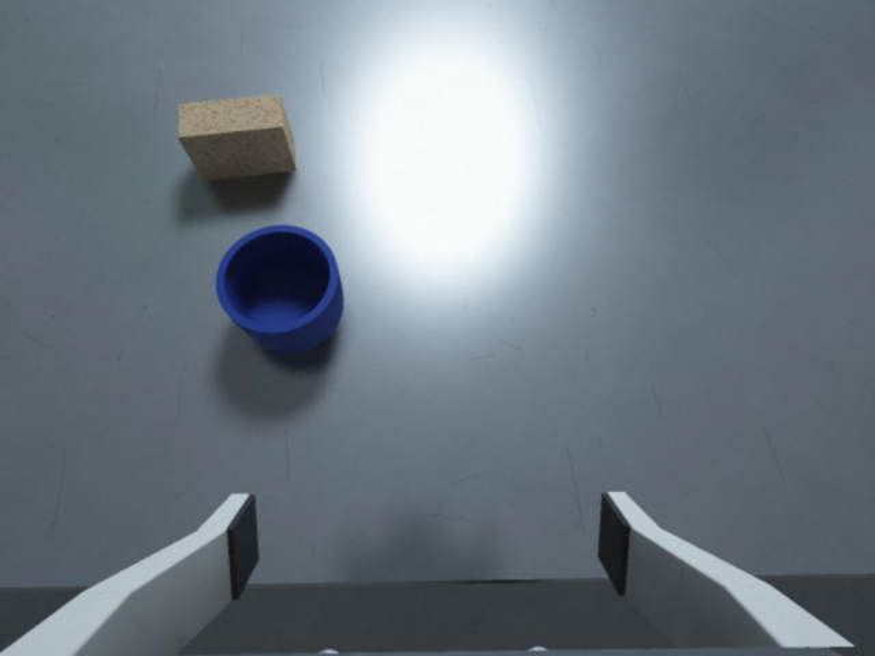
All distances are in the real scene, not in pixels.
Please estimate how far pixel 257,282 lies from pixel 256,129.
9.4cm

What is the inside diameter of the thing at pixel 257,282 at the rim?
5.8cm

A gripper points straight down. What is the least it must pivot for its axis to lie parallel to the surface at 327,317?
1 deg

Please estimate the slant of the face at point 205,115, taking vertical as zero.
90 deg

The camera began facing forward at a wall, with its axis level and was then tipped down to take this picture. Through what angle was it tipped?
69 deg

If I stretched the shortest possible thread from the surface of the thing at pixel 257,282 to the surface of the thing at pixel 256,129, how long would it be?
6.8cm

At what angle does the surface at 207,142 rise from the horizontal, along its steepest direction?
89 deg

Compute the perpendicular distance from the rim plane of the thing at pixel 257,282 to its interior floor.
3.4cm

